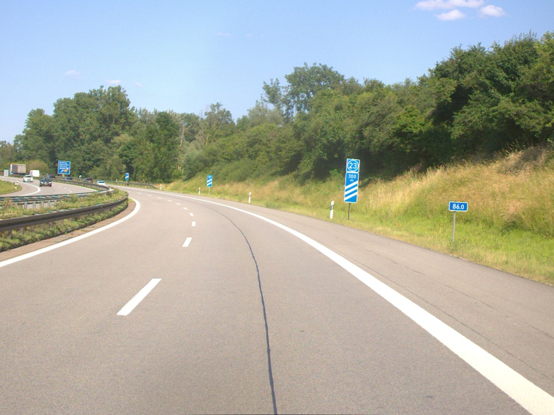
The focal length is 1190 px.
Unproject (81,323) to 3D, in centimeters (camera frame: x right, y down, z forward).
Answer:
(-227, 134, 1377)

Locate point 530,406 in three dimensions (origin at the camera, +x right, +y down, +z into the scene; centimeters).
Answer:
(180, 141, 844)

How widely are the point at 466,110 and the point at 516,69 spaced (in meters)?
12.7

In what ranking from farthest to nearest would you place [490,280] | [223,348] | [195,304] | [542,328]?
[490,280], [195,304], [542,328], [223,348]

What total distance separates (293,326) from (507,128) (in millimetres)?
48471

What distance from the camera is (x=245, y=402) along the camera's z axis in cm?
868

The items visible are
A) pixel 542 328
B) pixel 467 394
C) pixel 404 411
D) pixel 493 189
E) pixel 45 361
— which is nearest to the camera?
pixel 404 411

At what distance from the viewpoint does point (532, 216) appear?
38591 mm

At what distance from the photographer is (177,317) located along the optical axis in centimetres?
1436

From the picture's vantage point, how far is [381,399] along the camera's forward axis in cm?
875

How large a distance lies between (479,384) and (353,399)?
50.1 inches

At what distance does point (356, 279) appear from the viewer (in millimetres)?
20396

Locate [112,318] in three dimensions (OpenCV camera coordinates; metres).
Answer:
(-1.98, 1.33, 14.29)

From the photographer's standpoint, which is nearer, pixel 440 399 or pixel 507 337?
pixel 440 399

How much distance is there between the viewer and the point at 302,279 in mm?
20077

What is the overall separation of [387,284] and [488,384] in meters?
9.66

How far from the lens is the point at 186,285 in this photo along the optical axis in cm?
1905

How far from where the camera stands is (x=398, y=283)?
19.2 m

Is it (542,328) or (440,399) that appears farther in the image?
(542,328)

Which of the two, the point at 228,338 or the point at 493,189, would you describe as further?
the point at 493,189

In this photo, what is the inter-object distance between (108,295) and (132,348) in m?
5.93

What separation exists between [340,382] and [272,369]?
38.0 inches

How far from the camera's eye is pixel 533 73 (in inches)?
2126
